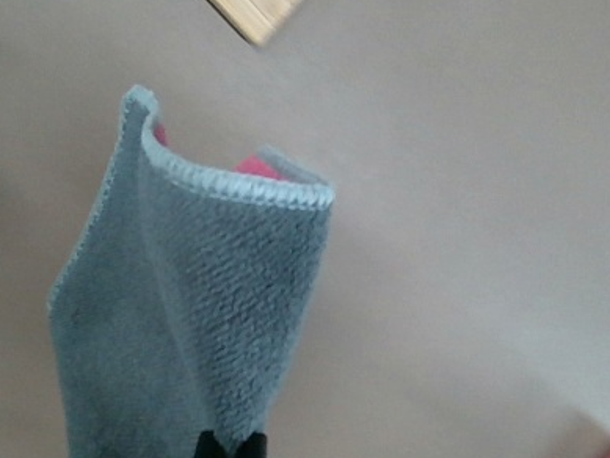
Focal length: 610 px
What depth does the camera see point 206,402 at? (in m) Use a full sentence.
The image puts point 206,402 at a depth of 0.154 m.
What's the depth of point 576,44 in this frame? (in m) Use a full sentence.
In this image, the depth of point 576,44 is roughly 0.621 m.
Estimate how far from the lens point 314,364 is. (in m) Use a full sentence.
Point 314,364 sits 0.614 m from the camera.
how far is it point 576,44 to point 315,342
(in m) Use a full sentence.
The 3D distance between point 576,44 and point 315,342 comes to 0.390 m.
